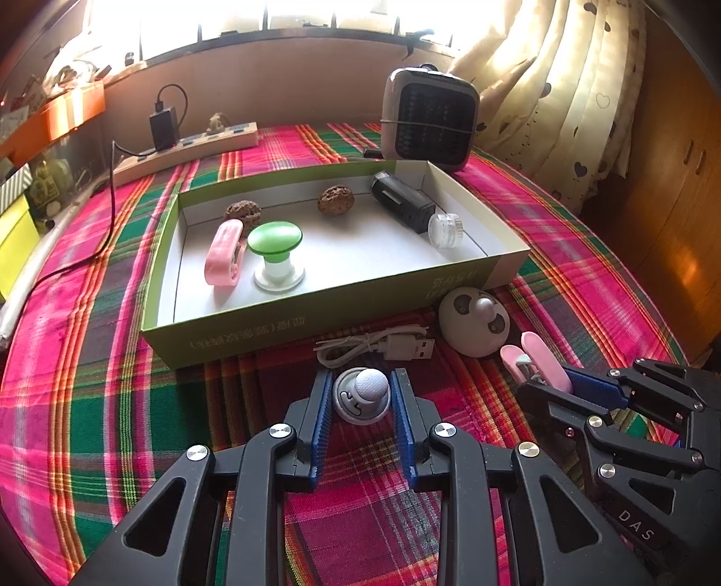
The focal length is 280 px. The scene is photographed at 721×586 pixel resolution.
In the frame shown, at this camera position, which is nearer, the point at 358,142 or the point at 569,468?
the point at 569,468

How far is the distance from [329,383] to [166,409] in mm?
91

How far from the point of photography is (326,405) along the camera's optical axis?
3.80 inches

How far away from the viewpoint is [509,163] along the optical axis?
2.059 feet

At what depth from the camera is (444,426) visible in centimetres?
7.9

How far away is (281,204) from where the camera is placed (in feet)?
0.752

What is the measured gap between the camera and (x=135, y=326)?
140mm

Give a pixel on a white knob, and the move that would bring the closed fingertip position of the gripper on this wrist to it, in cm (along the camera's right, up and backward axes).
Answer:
[361, 396], offset (0.1, 0.1, 3.0)

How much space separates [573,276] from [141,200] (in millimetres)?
493

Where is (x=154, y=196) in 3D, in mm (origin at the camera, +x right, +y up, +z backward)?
(-248, 132, -247)

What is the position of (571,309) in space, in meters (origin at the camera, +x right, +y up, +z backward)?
(0.180, -0.002, -0.187)

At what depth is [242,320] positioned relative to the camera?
0.116m

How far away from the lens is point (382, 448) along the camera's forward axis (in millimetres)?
115

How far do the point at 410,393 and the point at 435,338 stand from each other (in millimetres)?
65

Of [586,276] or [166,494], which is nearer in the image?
[166,494]

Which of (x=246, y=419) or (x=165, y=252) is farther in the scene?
(x=165, y=252)

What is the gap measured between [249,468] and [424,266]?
0.170 metres

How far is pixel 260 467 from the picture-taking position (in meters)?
0.062
